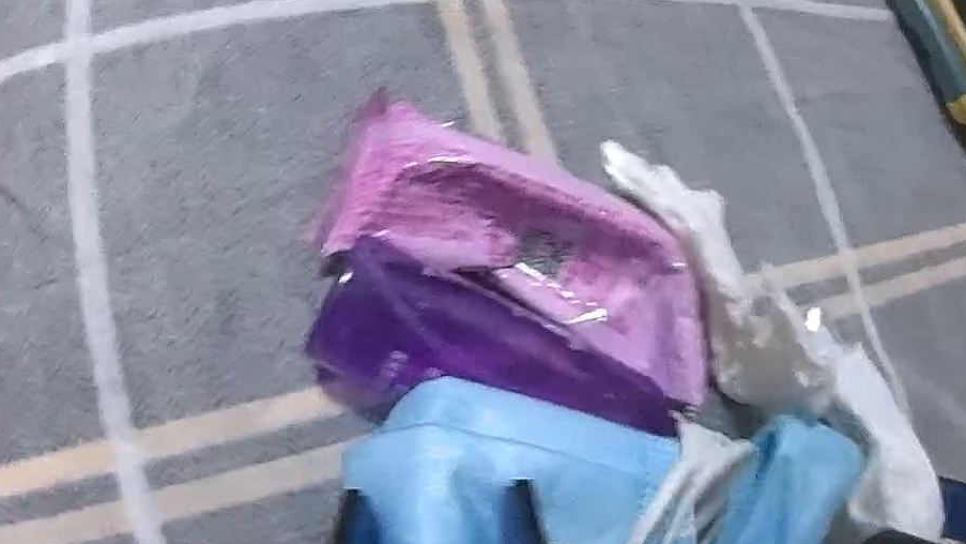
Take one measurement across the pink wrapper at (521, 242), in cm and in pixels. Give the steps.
Actual size ~ 9.8 cm
Endpoints: (344, 168), (700, 318)
Size in the image = sqrt((700 - 344)**2 + (318 - 168)**2) = 386 px
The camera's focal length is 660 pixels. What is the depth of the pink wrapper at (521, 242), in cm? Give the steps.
Depth = focal length * actual size / size in the image = 660 * 9.8 / 386 = 16.8 cm
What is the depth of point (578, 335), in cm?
16.0
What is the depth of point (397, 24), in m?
0.185
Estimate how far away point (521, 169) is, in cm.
16.0
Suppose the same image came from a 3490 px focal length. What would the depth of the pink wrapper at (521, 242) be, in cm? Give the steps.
Depth = focal length * actual size / size in the image = 3490 * 9.8 / 386 = 88.6 cm
